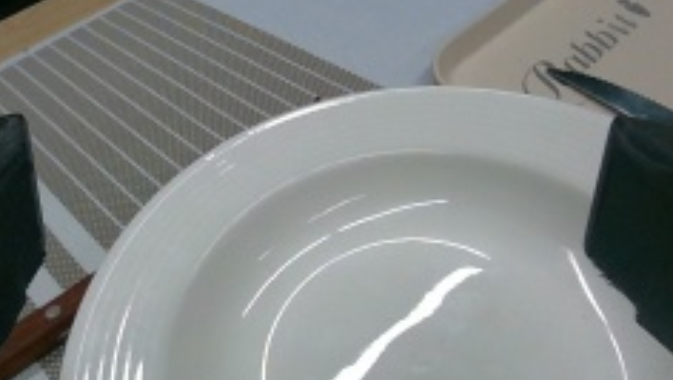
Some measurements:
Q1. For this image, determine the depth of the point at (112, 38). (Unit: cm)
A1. 36.9 cm or so.

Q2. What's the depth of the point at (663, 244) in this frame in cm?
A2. It's roughly 8.2 cm from the lens.

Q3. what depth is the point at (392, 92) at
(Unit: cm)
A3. Close to 24.7 cm.

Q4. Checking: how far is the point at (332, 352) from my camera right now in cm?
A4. 20.3 cm, roughly.

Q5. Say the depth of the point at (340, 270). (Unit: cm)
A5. I'd say 22.4 cm.

